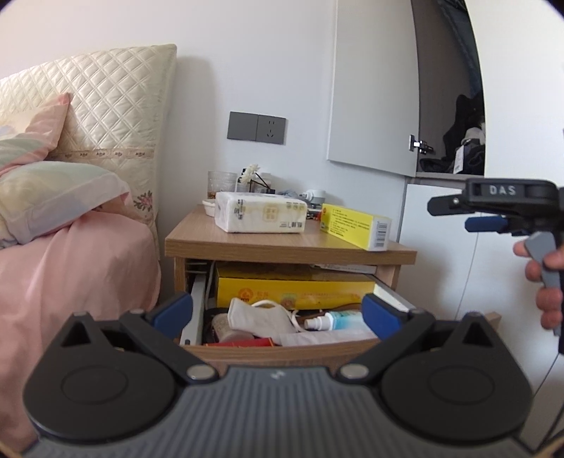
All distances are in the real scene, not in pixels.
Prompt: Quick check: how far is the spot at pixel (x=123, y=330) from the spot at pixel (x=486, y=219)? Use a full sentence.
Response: As the crow flies, the spot at pixel (x=123, y=330) to the spot at pixel (x=486, y=219) is 33.7cm.

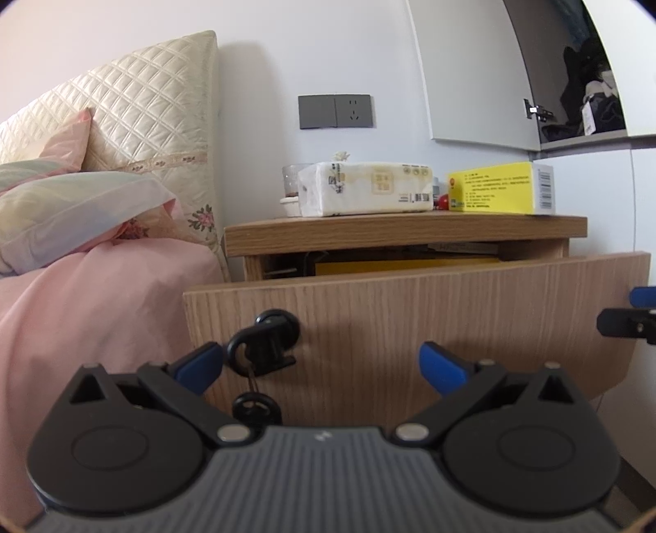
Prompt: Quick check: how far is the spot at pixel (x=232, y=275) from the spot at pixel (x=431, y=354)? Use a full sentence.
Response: As the crow flies, the spot at pixel (x=232, y=275) to the spot at pixel (x=431, y=354) is 60.3cm.

